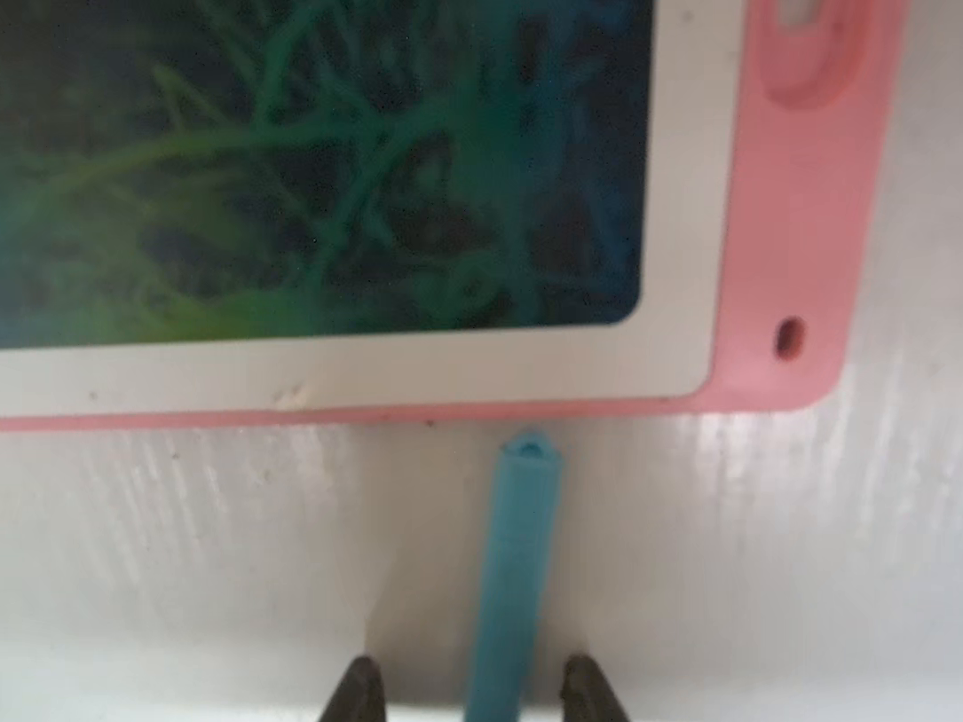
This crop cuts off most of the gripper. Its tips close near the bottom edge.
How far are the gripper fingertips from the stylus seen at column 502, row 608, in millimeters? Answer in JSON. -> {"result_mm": 18}
